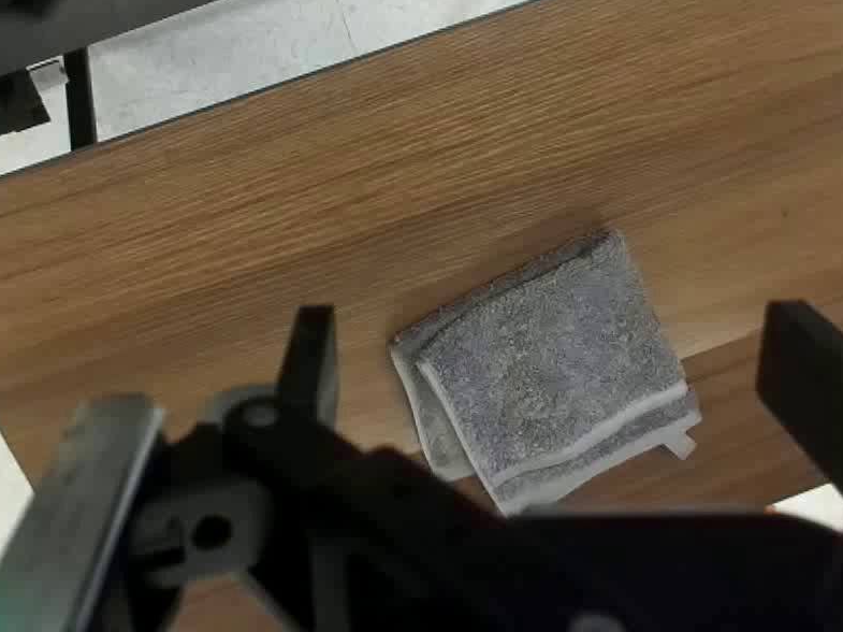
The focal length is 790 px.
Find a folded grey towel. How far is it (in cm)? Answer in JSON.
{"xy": [558, 374], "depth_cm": 57.1}
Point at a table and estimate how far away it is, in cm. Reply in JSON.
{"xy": [420, 171], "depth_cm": 51.9}
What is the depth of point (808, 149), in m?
0.563
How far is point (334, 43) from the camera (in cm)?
115.5
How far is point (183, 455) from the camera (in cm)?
11.3
